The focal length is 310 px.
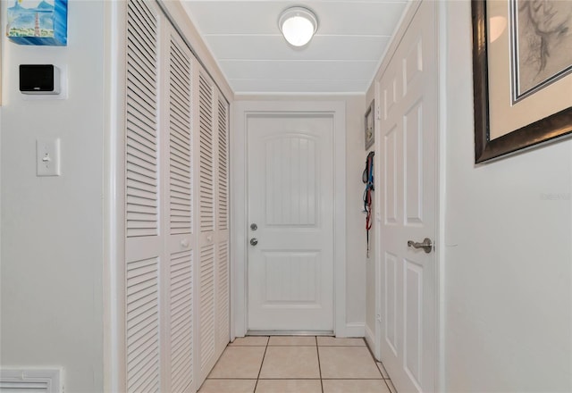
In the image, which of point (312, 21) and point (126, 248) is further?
point (312, 21)

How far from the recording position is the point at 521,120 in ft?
2.56

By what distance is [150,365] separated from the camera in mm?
1249

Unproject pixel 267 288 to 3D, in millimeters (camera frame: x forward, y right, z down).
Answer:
(2727, -162, 810)

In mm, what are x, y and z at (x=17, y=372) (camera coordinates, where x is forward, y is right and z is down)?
(952, -829, 545)

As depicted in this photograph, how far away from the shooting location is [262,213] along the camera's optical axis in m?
2.72

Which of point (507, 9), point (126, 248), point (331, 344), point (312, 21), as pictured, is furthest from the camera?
point (331, 344)

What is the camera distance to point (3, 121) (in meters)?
0.95

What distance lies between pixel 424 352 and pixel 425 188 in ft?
2.42

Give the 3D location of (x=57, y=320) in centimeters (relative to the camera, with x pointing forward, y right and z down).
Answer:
(95, -70, 38)

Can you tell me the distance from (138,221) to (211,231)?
3.05 ft

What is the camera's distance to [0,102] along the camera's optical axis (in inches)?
37.3

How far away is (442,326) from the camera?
123 cm

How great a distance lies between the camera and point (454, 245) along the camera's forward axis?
116cm

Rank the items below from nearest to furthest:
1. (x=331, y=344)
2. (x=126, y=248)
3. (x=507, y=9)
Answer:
(x=507, y=9) < (x=126, y=248) < (x=331, y=344)

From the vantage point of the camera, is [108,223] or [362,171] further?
[362,171]

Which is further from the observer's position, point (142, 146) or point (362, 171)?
point (362, 171)

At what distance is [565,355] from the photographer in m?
0.67

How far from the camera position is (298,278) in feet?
8.91

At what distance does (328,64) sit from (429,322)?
5.61ft

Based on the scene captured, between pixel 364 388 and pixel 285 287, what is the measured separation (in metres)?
1.05

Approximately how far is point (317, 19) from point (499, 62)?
104 cm

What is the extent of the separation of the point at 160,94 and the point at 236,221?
1.47m
